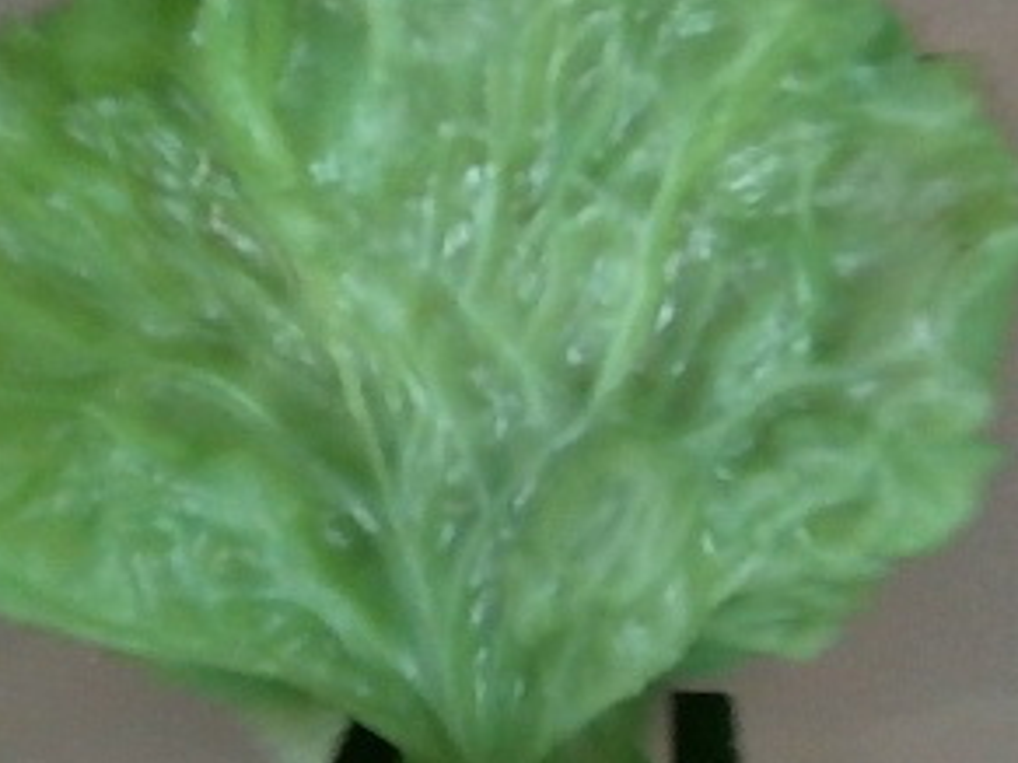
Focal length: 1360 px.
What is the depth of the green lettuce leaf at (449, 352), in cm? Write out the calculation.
Actual span ≈ 9.6 cm
Edges: (12, 27), (829, 635)
Span in the image = √((829 − 12)² + (635 − 27)²) = 1018 px
Distance = focal length × actual span ÷ span in the image = 1360 × 9.6 ÷ 1018 = 12.8 cm
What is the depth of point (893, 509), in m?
0.130
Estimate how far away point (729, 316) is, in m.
0.121
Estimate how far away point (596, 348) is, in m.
0.119
